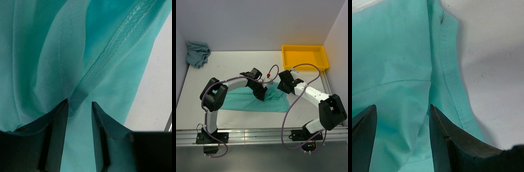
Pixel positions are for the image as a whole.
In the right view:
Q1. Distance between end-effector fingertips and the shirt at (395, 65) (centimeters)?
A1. About 6.0 cm

